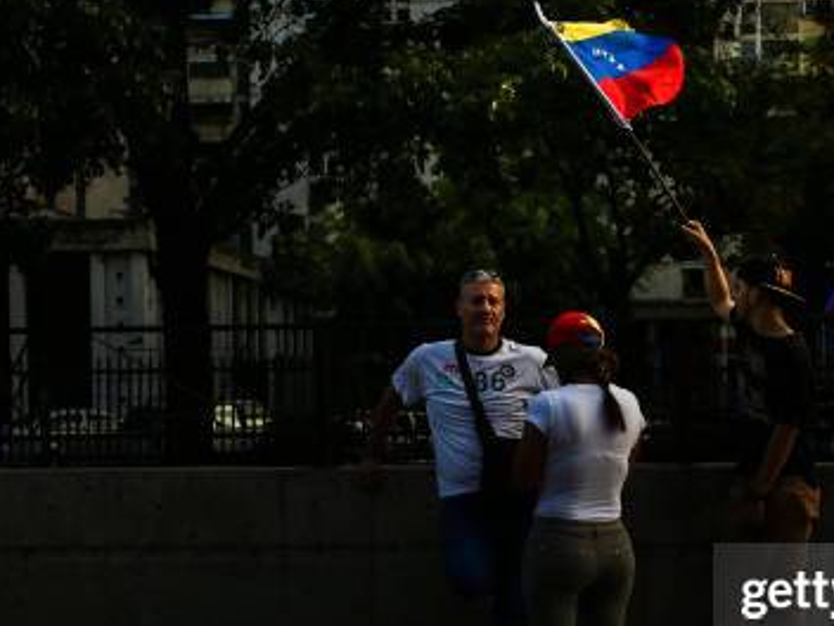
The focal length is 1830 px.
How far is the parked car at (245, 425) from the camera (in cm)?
874.2
